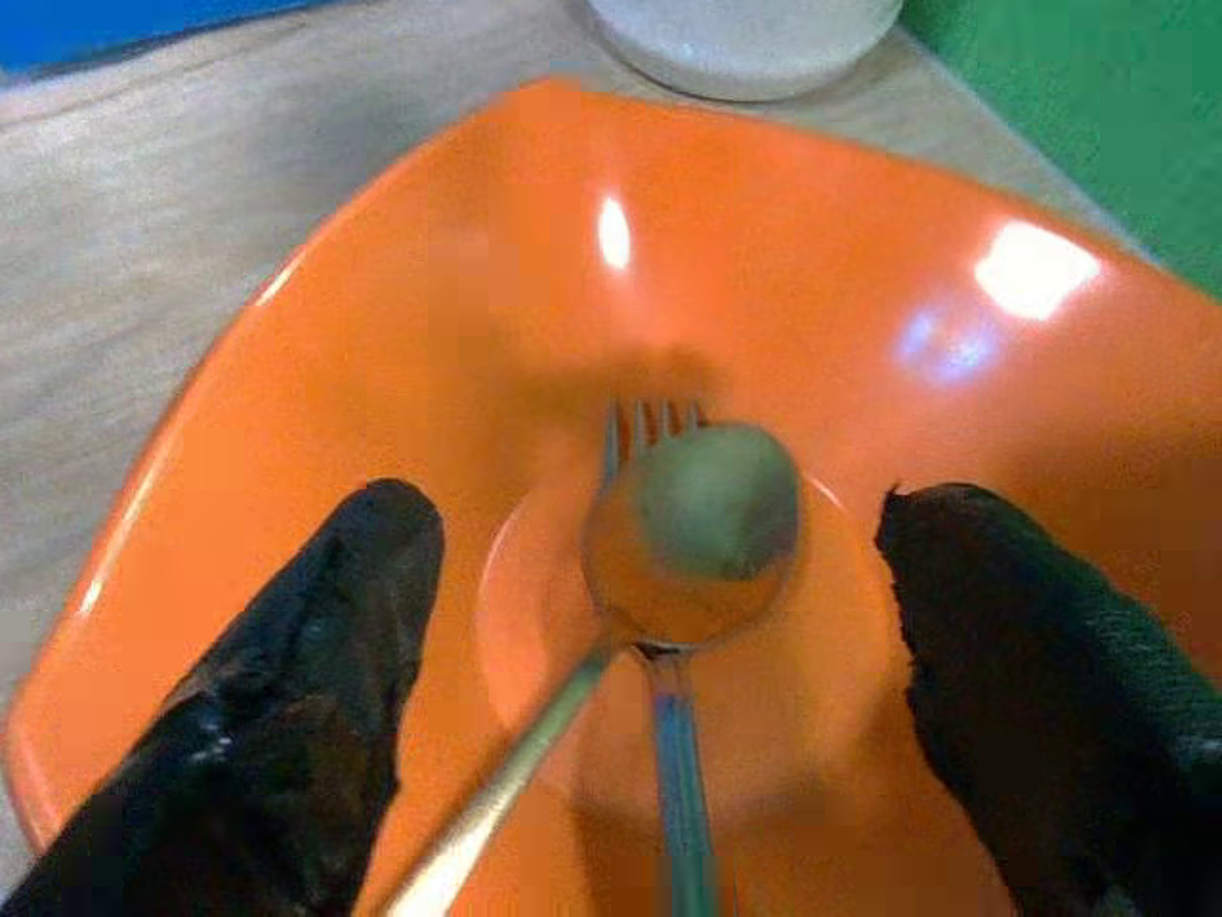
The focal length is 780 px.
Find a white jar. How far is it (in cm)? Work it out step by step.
Pixel: (718, 48)
Opposite edges: (617, 50), (867, 50)
Size in pixels = 867 − 617 = 250 px
Physical size ≈ 7.9 cm
Depth = focal length × physical size / size in pixels = 780 × 7.9 / 250 = 24.6 cm
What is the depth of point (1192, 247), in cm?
20.4
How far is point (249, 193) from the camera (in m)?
0.221
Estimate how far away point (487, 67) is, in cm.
24.5
